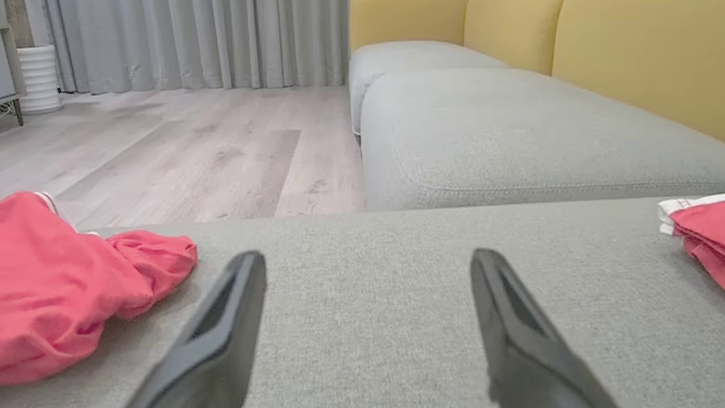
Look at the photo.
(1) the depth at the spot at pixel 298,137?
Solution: 2.34 metres
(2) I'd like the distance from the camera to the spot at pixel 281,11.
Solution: 3.64 metres
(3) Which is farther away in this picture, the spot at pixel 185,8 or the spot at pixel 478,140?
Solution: the spot at pixel 185,8
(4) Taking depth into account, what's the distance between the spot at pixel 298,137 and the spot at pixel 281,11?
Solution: 1.68 metres
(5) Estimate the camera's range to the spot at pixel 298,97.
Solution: 3.40 metres
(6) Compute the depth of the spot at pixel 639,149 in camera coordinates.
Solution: 0.76 metres
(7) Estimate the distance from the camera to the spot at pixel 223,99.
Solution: 3.35 metres
